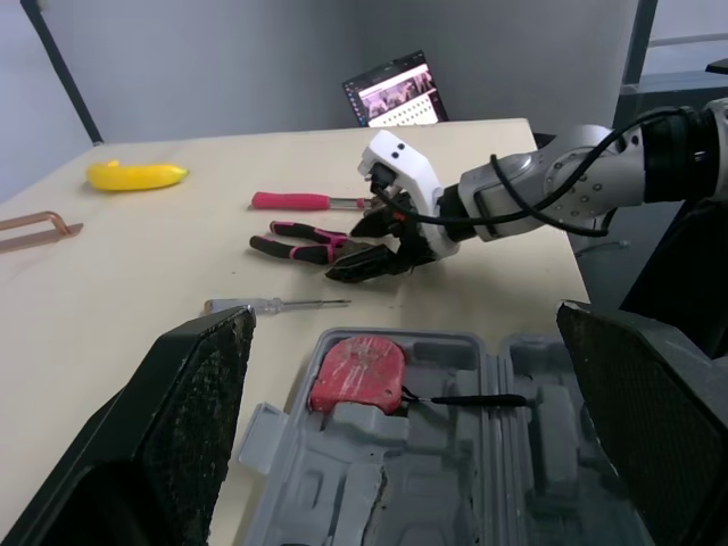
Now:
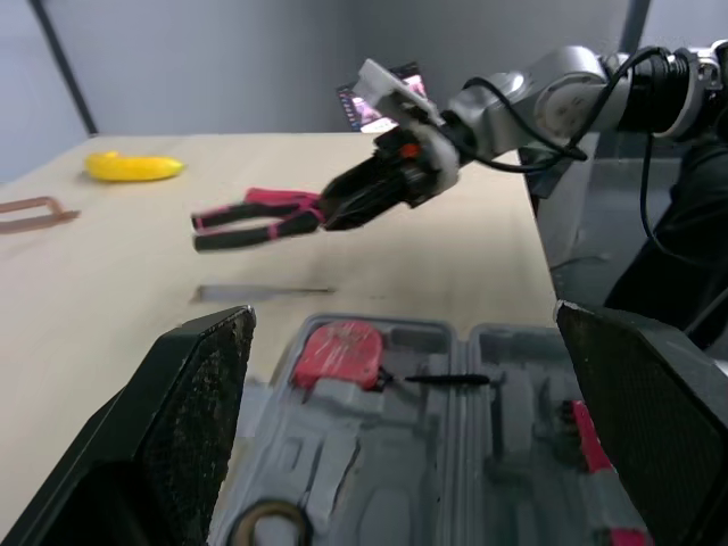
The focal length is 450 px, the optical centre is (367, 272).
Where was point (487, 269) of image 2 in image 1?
[511, 271]
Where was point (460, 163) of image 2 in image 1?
moved
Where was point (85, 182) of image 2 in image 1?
[88, 193]
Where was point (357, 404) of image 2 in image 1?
[381, 430]
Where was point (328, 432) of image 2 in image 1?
[350, 463]
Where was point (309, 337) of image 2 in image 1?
[326, 355]
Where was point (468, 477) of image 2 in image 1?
[508, 514]
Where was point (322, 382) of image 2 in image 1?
[341, 407]
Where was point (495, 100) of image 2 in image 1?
moved
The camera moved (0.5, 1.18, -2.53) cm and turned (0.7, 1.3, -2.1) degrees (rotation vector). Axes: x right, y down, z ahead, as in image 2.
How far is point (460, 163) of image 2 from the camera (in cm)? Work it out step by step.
Same point in image 1: it moved, so can't triangulate
Depth by eye ≈ 36.0 cm
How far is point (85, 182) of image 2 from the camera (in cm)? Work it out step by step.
Same point in image 1: (88, 193)
Lens distortion: small
Without the rotation = (88, 193) rotated by (-0.7, -1.3, 2.1) degrees = (77, 187)
Parallax in x = 77 − 85 = -8 px, too small to triangulate
Depth by eye ≈ 66.7 cm
